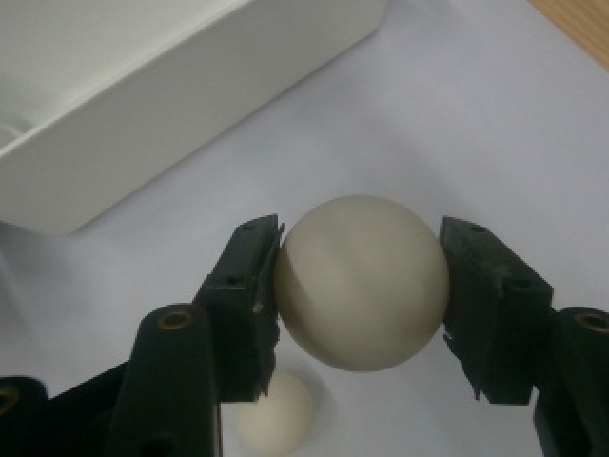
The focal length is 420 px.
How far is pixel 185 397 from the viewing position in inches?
2.17

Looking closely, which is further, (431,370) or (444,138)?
(444,138)

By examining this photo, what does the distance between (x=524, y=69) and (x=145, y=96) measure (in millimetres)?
247

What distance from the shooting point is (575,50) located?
28.4 cm

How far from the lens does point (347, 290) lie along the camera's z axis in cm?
8.6

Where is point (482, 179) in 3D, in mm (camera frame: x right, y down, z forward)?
(113, -31, 260)

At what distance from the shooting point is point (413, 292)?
8.6 cm

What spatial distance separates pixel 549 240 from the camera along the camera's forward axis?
0.248m

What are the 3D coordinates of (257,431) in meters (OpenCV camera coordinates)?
(-0.021, 0.094, 0.191)

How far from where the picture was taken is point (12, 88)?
0.820ft

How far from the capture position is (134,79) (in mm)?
179

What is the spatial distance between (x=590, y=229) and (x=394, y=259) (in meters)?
0.225

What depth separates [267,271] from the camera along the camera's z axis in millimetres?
88

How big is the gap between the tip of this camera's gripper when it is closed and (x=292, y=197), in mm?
152

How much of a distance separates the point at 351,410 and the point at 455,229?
16.5cm

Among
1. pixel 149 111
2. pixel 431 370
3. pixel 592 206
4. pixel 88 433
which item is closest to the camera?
pixel 88 433

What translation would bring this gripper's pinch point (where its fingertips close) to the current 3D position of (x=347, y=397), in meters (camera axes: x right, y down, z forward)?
(0.011, 0.087, 0.116)

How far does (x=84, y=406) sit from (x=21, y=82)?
0.841ft

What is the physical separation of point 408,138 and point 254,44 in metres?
0.115

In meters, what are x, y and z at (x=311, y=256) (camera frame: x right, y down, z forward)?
(0.002, 0.006, 0.091)

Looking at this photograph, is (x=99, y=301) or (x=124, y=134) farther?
(x=99, y=301)

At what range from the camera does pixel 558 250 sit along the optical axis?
24.6 cm

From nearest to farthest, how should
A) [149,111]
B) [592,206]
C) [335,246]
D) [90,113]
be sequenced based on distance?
[335,246] < [90,113] < [149,111] < [592,206]

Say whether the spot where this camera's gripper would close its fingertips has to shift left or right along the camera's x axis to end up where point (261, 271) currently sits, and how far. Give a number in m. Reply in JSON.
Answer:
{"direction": "left", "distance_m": 0.021}

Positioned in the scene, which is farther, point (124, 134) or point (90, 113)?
point (124, 134)

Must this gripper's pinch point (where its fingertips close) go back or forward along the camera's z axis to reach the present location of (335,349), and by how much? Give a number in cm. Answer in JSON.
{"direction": "back", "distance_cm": 2.5}

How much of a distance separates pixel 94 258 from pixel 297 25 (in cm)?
18.0
